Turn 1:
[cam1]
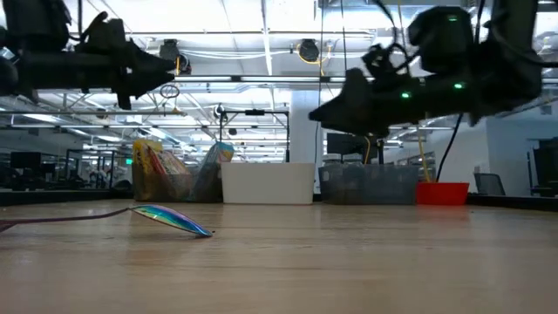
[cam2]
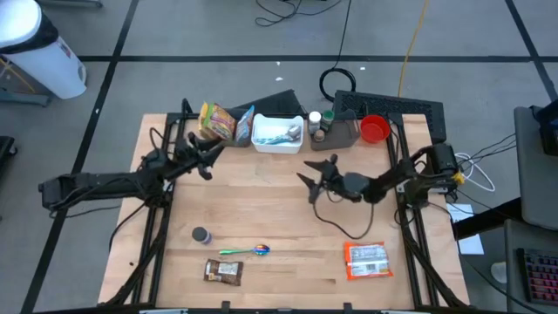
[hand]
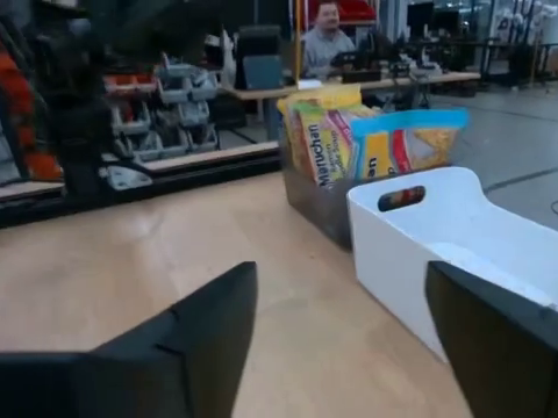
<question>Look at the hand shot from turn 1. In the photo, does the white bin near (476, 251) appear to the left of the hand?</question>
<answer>no</answer>
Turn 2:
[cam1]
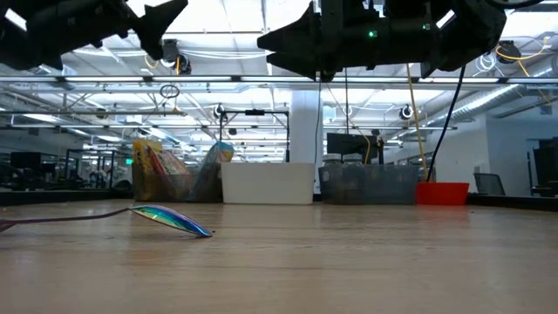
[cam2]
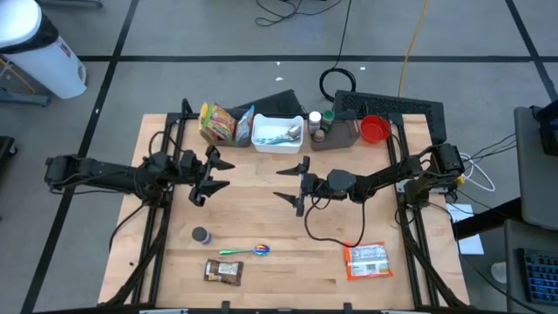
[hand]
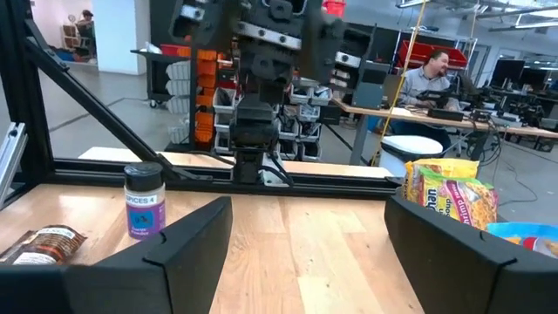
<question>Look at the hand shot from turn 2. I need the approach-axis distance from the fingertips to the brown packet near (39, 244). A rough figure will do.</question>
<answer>17 cm</answer>
